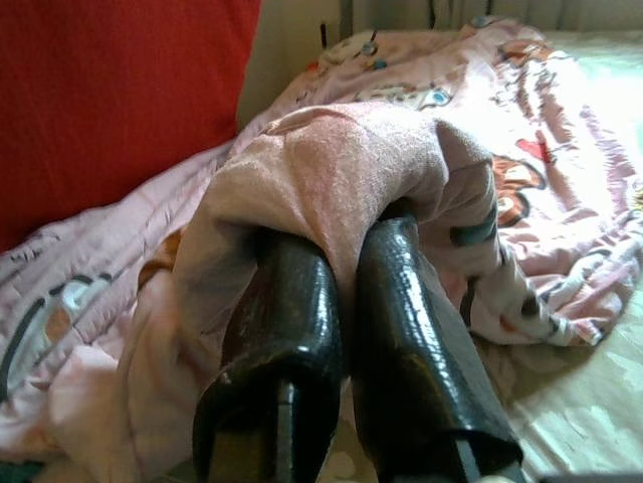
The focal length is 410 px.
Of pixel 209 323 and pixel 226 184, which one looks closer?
pixel 226 184

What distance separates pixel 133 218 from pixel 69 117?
0.500 feet

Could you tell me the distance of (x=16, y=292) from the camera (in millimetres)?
467

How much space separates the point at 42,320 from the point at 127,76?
32.0cm

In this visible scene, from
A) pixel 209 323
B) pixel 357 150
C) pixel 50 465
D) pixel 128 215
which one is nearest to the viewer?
pixel 357 150

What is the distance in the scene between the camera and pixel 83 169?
1.813ft

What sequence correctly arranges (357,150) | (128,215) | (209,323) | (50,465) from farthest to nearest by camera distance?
(128,215)
(50,465)
(209,323)
(357,150)

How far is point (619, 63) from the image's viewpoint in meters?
1.00

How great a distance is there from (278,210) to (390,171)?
24 mm

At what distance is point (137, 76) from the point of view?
543 millimetres

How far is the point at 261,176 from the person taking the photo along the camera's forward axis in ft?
0.25

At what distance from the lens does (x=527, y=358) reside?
1.378 feet

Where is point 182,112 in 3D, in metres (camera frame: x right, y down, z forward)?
(-0.221, -0.211, 0.663)

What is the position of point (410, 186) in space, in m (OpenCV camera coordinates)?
(0.020, -0.012, 0.086)

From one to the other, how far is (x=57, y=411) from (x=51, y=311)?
151 millimetres

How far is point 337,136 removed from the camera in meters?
0.08

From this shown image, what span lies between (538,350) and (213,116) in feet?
2.09

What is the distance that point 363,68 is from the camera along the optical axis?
1.04 meters

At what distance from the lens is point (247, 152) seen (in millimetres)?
89

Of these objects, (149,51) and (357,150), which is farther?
(149,51)

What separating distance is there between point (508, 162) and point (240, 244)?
27.54 inches

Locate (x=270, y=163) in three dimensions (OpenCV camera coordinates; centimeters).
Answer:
(-0.9, -1.5, 8.0)

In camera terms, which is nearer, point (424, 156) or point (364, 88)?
point (424, 156)
